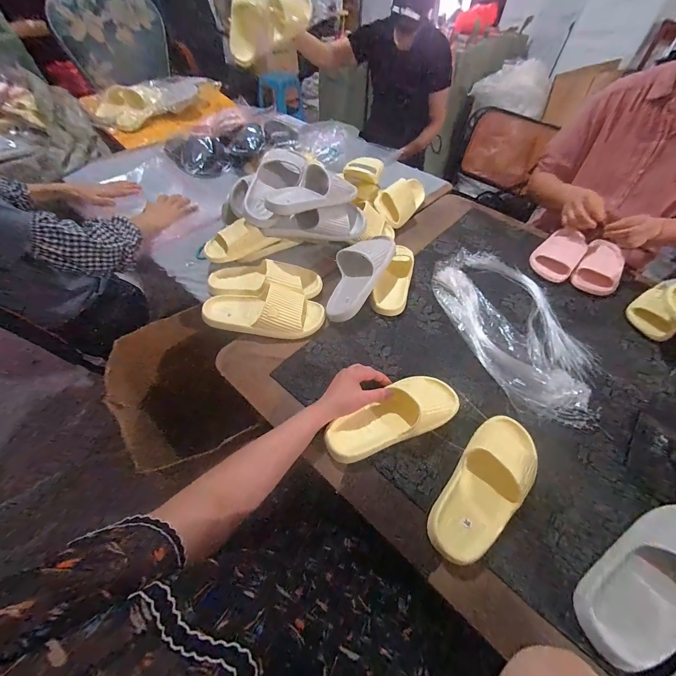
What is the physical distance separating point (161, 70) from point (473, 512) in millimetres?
2109

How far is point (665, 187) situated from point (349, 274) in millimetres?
886

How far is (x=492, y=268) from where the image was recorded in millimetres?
822

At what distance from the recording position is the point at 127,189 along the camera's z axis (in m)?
0.95

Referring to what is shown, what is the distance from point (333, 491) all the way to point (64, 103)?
1.56 m

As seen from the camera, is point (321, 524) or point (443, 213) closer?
point (321, 524)

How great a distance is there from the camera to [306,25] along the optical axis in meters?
1.05

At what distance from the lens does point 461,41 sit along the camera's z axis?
201.8 centimetres

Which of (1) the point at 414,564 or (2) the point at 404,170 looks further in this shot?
(2) the point at 404,170

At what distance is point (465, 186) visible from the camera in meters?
2.37

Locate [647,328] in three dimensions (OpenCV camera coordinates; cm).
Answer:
(74.0, -2.2, 74.1)

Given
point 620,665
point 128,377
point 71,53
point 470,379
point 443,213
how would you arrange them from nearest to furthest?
1. point 620,665
2. point 470,379
3. point 128,377
4. point 443,213
5. point 71,53

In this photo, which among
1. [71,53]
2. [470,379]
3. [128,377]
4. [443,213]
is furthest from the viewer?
[71,53]

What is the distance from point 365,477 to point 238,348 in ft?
1.12

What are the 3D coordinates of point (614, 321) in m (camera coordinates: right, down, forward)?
(0.676, -0.041, 0.758)

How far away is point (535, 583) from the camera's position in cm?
43.0

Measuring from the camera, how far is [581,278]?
31.74 inches

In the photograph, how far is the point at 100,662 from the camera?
0.562 feet

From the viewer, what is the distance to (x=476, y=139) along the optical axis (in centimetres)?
215.4

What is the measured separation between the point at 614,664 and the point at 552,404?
13.79 inches

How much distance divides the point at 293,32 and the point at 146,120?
637 millimetres

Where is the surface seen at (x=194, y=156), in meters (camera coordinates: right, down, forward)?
(-0.472, -0.596, 1.020)

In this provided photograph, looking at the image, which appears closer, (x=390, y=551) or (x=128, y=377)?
(x=390, y=551)
